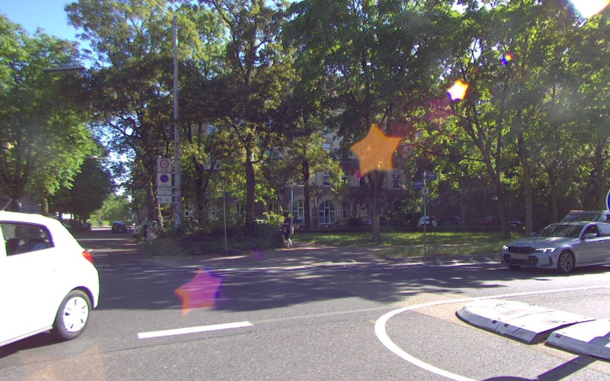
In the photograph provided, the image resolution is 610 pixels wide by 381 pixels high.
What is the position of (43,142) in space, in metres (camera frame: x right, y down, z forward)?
(-19.34, -3.42, 30.38)

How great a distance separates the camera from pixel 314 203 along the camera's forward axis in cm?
5097

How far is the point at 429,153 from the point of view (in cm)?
3270

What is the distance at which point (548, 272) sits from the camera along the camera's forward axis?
35.1ft

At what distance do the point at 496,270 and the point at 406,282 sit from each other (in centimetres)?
383

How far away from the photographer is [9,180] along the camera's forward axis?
2845 centimetres

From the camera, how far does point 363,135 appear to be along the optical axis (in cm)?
2204

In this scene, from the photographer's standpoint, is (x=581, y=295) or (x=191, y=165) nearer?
(x=581, y=295)

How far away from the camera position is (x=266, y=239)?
19026 mm

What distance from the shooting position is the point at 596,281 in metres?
8.91

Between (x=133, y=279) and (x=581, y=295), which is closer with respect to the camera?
(x=581, y=295)

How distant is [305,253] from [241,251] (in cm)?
284

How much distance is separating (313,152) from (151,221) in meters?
16.6

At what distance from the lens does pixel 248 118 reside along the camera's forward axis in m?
17.6

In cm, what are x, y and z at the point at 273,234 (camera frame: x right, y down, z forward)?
(-150, 206, 1955)

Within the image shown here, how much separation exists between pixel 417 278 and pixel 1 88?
14.6 meters

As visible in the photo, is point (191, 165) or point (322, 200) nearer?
point (191, 165)

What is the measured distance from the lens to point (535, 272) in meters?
10.4

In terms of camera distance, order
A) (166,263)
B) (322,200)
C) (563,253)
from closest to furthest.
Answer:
(563,253)
(166,263)
(322,200)

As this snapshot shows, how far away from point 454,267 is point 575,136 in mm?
17335

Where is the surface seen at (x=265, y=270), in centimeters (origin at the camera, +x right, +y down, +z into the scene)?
(-108, 209, 1091)

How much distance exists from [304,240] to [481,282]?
13.8m

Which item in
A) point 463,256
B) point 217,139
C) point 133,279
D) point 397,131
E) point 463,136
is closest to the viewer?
point 133,279
